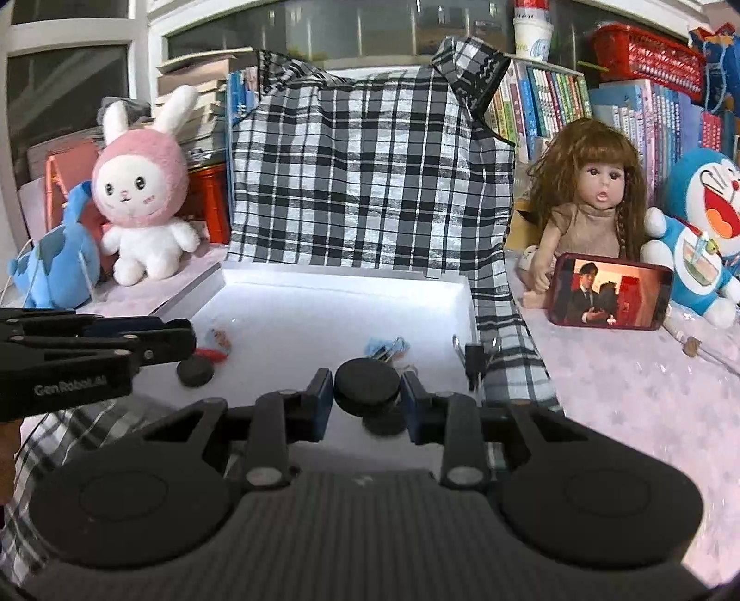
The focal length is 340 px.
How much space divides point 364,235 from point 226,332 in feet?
0.727

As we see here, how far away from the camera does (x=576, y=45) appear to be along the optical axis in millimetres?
499

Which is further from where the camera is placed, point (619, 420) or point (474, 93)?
point (474, 93)

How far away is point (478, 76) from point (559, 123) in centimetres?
18.3

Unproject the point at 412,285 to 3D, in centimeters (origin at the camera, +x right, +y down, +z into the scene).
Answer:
(5.0, -0.9, 37.3)

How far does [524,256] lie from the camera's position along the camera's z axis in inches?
16.35

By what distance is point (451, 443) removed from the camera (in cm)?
6.8

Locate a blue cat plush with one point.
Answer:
[703, 225]

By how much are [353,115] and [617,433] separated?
473 mm

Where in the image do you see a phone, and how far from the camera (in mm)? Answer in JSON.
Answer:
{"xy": [611, 291], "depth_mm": 311}

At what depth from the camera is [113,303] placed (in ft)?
1.284

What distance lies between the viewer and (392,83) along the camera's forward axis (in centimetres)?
41.4

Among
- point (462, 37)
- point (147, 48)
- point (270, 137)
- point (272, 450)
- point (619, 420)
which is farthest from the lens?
point (147, 48)

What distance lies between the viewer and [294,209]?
466 millimetres

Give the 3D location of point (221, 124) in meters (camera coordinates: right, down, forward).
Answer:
(-0.229, -0.270, 0.465)

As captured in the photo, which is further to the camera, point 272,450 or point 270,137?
point 270,137

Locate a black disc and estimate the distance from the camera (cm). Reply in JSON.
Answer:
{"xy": [194, 372], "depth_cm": 26.5}

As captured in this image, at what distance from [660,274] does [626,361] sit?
0.396ft

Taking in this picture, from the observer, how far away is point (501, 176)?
1.299 ft

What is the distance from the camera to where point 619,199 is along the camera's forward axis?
318 mm
